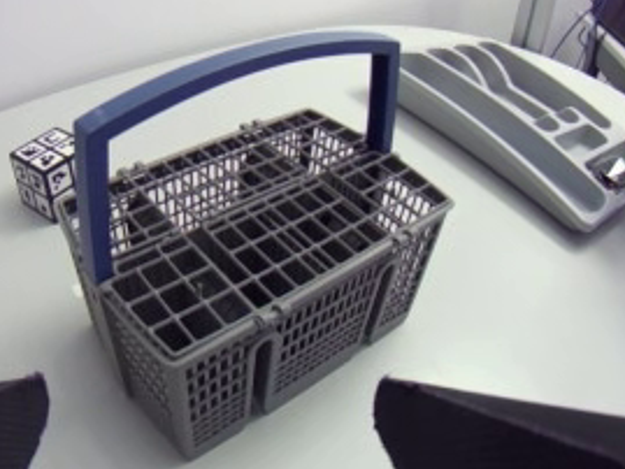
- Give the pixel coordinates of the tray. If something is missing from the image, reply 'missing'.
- (509, 112)
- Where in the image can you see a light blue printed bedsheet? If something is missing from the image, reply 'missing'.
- missing
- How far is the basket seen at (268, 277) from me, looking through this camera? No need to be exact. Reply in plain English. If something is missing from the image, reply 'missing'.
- The picture puts the basket seen at (268, 277) at a depth of 0.28 metres.
